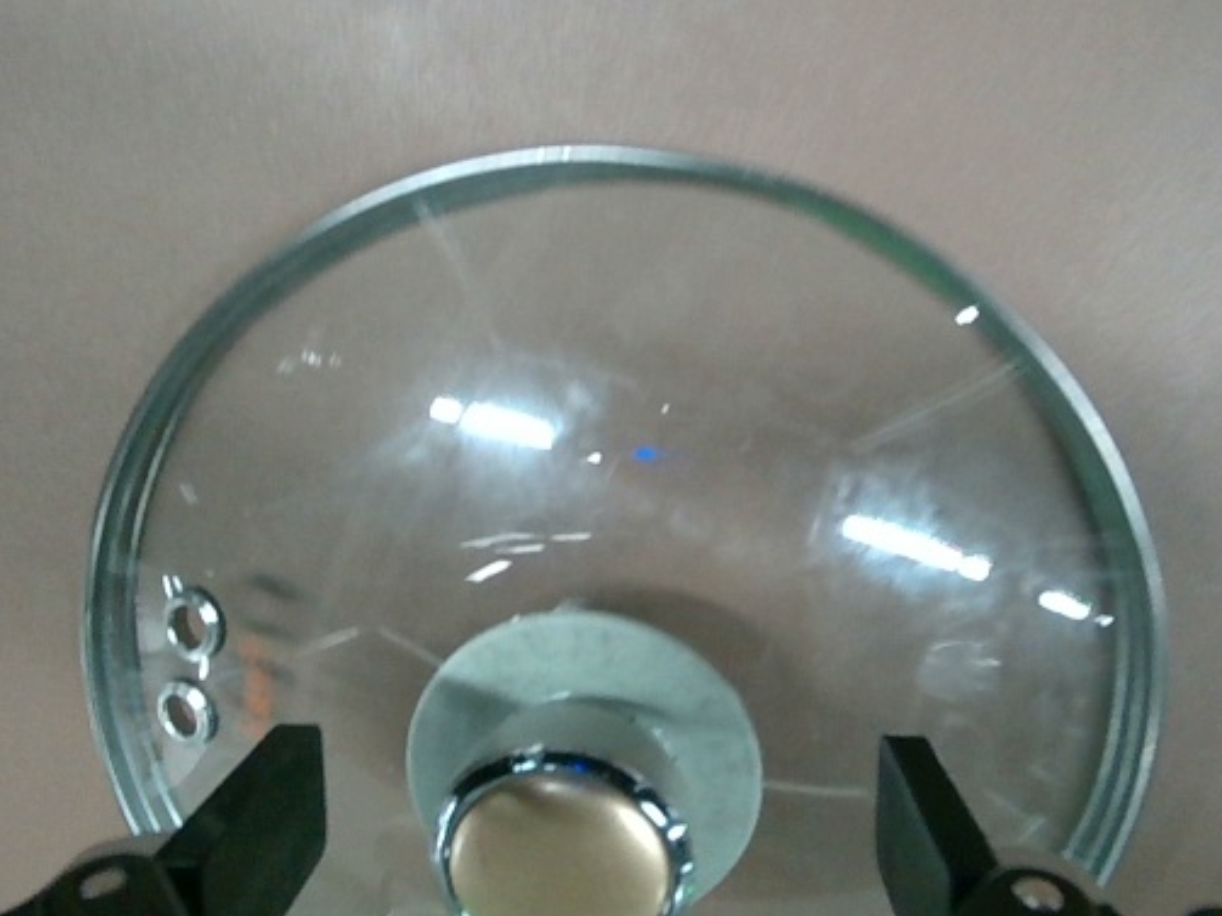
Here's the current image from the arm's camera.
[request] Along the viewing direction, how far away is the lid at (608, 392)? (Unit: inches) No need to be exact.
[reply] 8 inches
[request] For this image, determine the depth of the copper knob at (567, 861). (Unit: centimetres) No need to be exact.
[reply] 16 centimetres
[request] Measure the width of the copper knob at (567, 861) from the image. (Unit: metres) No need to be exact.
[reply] 0.06 metres
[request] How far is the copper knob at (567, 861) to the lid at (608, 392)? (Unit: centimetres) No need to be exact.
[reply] 9 centimetres
